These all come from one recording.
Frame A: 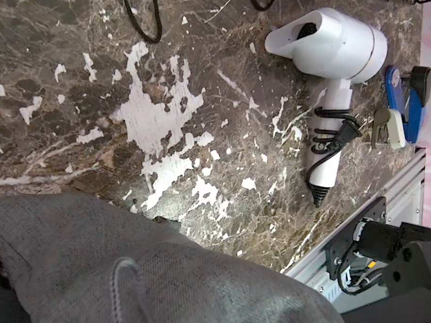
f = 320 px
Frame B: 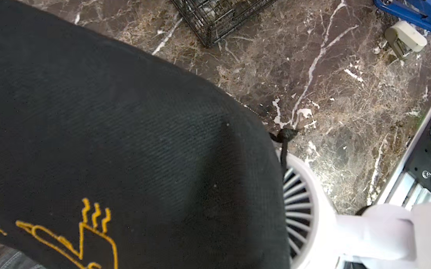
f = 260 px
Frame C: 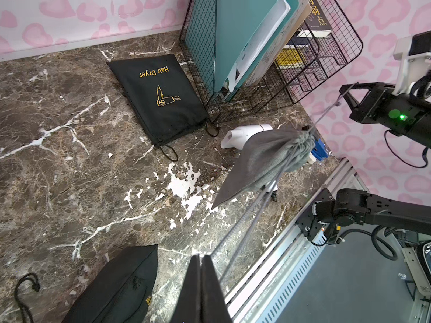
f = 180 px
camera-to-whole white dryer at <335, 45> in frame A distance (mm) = 373
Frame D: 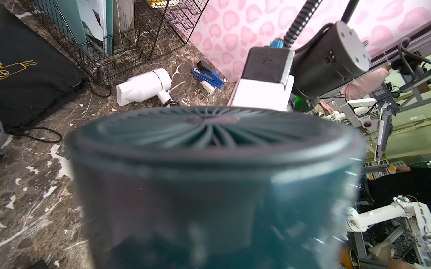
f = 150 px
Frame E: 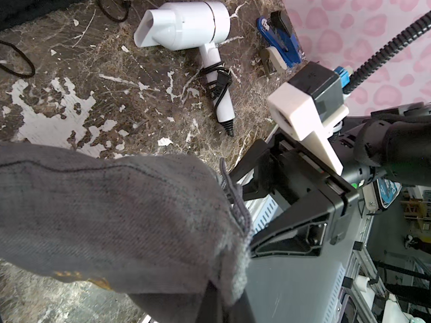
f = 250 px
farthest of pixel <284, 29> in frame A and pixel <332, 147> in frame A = pixel <332, 147> in frame A
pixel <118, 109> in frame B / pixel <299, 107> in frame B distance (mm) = 365
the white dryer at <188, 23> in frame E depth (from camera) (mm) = 376
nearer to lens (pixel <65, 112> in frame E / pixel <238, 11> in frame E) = pixel <65, 112> in frame E
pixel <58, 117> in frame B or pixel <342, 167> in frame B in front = pixel <58, 117> in frame B
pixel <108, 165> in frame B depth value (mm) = 110
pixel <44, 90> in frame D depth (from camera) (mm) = 331
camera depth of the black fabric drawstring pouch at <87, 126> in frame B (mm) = 111
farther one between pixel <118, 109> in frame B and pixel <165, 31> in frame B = pixel <165, 31> in frame B
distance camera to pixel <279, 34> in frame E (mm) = 577
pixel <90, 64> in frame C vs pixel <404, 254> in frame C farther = pixel <404, 254> in frame C
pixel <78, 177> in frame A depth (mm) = 257
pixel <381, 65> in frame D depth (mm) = 537
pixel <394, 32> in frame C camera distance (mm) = 585
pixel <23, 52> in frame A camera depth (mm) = 224
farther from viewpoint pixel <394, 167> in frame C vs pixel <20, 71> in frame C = pixel <394, 167> in frame C
